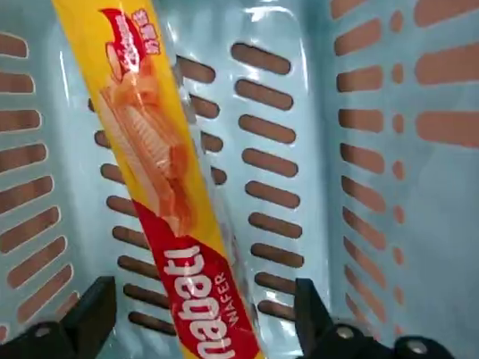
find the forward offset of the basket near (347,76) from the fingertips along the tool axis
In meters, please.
0.040 metres
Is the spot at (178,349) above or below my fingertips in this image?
below
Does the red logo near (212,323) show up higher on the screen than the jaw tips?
no
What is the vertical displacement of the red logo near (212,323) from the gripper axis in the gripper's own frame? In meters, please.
0.008 metres down
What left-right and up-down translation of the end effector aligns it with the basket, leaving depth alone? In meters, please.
0.072 metres right, then 0.098 metres up
